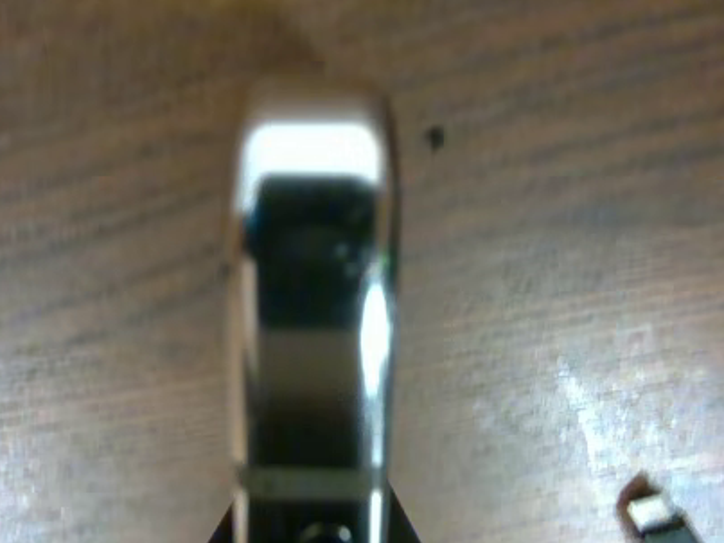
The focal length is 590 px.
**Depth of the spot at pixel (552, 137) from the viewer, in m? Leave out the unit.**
0.100

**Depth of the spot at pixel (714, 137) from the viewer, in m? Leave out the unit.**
0.105

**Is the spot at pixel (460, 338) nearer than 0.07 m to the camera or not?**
No.

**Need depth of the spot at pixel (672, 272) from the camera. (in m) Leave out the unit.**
0.113

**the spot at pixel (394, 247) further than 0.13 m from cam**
No.

